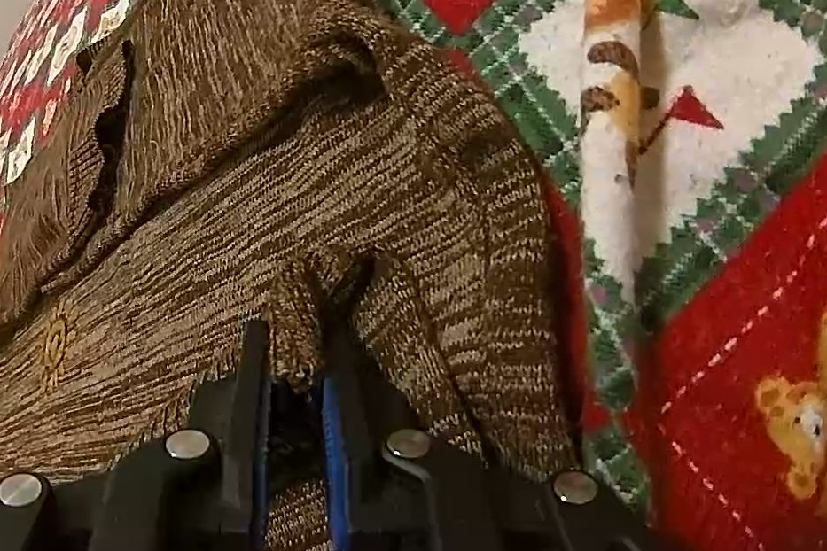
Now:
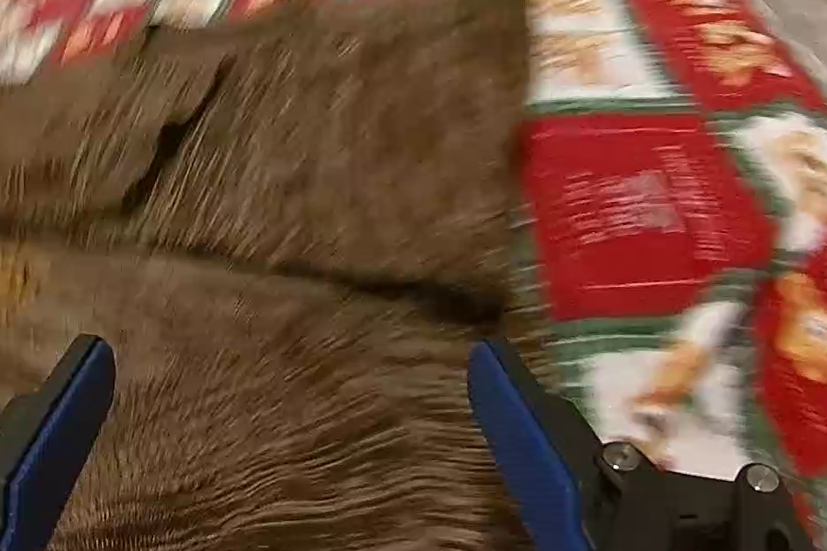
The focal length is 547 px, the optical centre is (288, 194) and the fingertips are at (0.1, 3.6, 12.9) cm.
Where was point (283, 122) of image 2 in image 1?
[178, 50]
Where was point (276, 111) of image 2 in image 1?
[171, 45]
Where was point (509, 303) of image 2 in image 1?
[395, 50]
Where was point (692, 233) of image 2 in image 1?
out of view
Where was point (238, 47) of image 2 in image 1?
[136, 22]
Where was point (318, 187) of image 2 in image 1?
[214, 77]
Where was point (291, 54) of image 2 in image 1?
out of view
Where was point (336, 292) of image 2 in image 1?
[253, 155]
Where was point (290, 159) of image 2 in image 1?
[190, 73]
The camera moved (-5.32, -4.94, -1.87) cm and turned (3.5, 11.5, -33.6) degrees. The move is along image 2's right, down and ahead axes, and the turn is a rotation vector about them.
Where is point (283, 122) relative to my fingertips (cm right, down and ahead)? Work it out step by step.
In image 1: (178, 50)
Lens distortion: small
With the camera's turn undone = (178, 50) rotated by (-3.5, -11.5, 33.6) degrees = (161, 9)
Disparity in x = 161 − 283 = -122 px
Pixels from centre = 161 − 288 = -127 px
Depth = (focal length × move right − pixels from centre × move ahead) ÷ disparity = (547 × (-5.32) − (-127) × (-1.87)) ÷ (-122) = (-2910.04 − 237.49) ÷ (-122) = -3147.53 ÷ (-122) = 25.8 cm
Right of the camera = (x − centre x) × depth ÷ focal length = (283 − 288) × 25.8 ÷ 547 = -0.2 cm
Down from the camera = (y − centre y) × depth ÷ focal length = (122 − 194) × 25.8 ÷ 547 = -3.4 cm
From the fingertips = (right, down, depth) − fingertips = (-0.2, -3.4, 25.8) − (0.1, 3.6, 12.9) = (-0.3, -7.0, 12.9) cm
Between the fingers? no
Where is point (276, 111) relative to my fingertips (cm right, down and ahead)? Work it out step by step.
In image 1: (171, 45)
Lens distortion: small
With the camera's turn undone = (171, 45) rotated by (-3.5, -11.5, 33.6) degrees = (158, 0)
Disparity in x = 158 − 276 = -118 px
Pixels from centre = 158 − 288 = -130 px
Depth = (focal length × move right − pixels from centre × move ahead) ÷ disparity = (547 × (-5.32) − (-130) × (-1.87)) ÷ (-118) = (-2910.04 − 243.1) ÷ (-118) = -3153.14 ÷ (-118) = 26.7 cm
Right of the camera = (x − centre x) × depth ÷ focal length = (276 − 288) × 26.7 ÷ 547 = -0.6 cm
Down from the camera = (y − centre y) × depth ÷ focal length = (111 − 194) × 26.7 ÷ 547 = -4.1 cm
From the fingertips = (right, down, depth) − fingertips = (-0.6, -4.1, 26.7) − (0.1, 3.6, 12.9) = (-0.7, -7.7, 13.8) cm
Between the fingers? no
